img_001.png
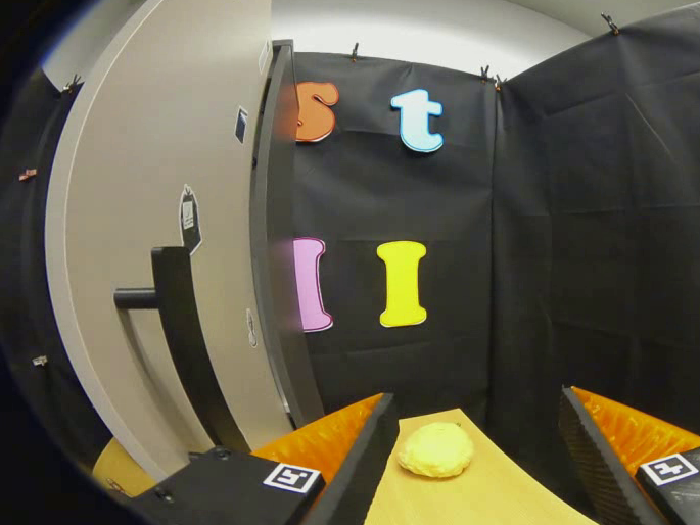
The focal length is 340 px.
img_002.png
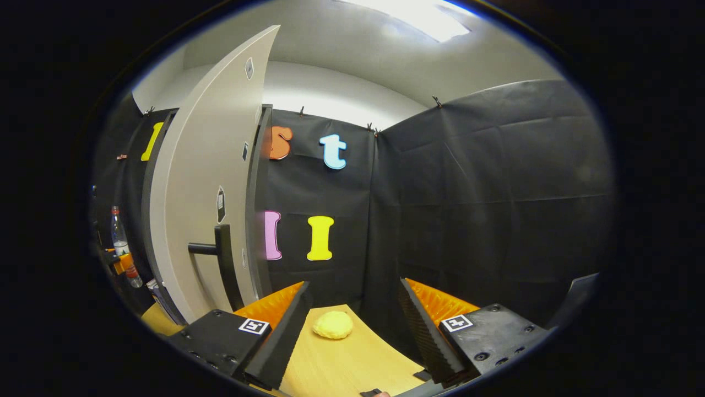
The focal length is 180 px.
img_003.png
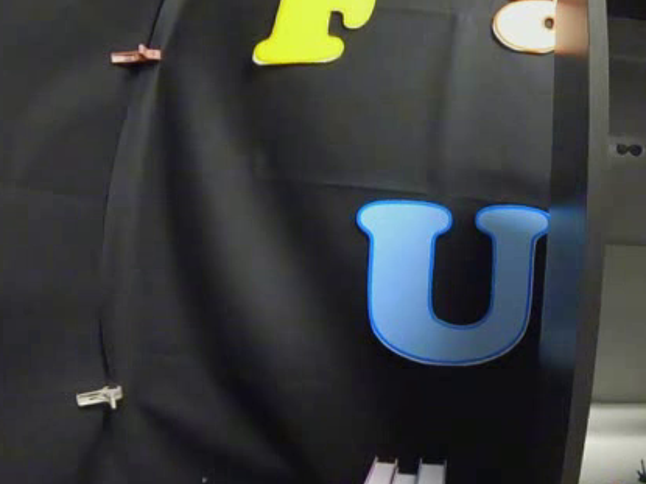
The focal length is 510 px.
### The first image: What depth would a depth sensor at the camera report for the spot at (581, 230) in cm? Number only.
70.4

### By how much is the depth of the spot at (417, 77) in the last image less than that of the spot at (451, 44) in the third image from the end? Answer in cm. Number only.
30.8

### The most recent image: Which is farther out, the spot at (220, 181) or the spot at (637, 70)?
spot at (220, 181)

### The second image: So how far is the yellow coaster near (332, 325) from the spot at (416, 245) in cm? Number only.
61.4

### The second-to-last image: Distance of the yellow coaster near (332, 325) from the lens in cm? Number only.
55.9

